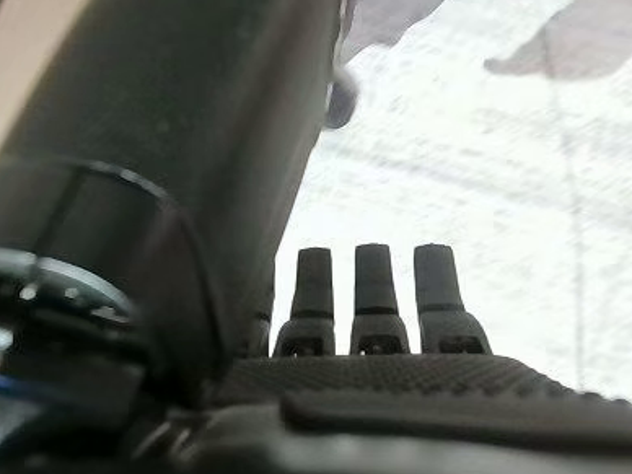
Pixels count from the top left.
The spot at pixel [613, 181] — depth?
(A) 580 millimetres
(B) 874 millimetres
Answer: A
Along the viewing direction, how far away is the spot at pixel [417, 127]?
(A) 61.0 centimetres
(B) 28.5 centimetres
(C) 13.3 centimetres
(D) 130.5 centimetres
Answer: A
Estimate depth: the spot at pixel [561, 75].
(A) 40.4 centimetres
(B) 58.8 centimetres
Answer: B
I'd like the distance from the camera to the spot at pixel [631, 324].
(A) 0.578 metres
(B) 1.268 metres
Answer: A
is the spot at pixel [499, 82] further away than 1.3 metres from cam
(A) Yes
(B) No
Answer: B
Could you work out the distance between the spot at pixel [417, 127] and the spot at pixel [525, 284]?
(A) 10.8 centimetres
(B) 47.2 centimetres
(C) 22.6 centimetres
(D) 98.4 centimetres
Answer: C
